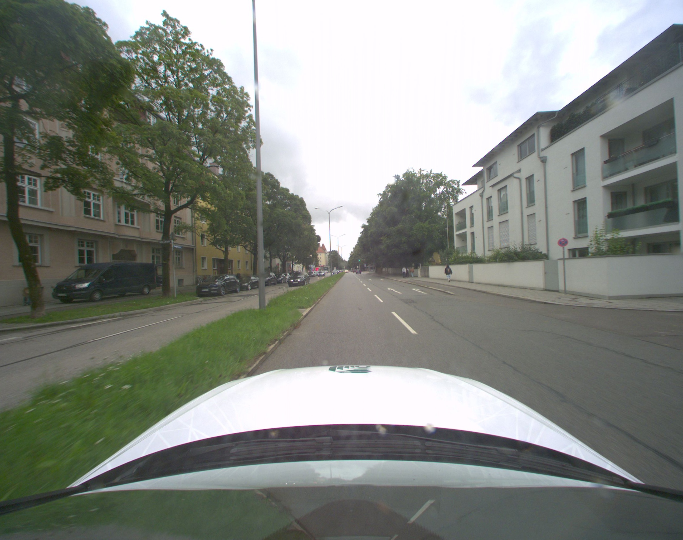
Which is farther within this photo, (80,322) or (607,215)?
(607,215)

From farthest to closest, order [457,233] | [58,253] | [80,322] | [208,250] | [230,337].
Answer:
1. [208,250]
2. [457,233]
3. [58,253]
4. [80,322]
5. [230,337]

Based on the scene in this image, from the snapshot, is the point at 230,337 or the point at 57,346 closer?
the point at 230,337

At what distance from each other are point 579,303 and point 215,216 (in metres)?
22.0

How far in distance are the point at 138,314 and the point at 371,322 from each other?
36.5 ft

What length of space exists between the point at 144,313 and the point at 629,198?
25.5 metres

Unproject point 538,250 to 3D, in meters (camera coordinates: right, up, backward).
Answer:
(11.87, 1.09, -15.75)

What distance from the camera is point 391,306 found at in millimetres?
10372

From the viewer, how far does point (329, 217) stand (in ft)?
119

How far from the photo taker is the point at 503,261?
1796 cm

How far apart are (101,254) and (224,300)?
43.1 ft

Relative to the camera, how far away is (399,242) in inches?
1631

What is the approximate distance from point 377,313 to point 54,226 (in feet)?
72.2

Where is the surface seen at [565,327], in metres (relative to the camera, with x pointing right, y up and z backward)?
(5.44, -1.44, -6.33)

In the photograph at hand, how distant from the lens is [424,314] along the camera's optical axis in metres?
8.45

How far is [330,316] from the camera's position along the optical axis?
8609 mm

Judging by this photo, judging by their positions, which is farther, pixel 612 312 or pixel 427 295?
pixel 427 295

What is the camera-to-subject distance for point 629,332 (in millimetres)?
5617

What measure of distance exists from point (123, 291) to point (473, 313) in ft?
70.7

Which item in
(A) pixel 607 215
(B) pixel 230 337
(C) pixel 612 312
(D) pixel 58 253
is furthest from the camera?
(D) pixel 58 253

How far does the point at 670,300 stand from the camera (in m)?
9.49

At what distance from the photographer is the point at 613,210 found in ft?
46.6

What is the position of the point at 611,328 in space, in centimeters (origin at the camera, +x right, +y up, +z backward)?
(632, -141, -609)
